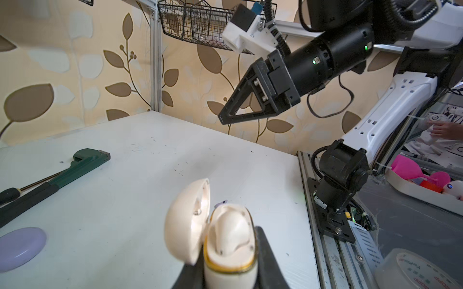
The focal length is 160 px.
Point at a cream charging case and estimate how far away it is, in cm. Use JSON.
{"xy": [224, 232], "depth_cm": 6.4}
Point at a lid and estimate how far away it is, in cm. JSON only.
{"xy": [188, 210], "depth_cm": 7.2}
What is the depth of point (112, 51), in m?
0.576
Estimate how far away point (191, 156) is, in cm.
49.3
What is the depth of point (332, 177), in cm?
34.3
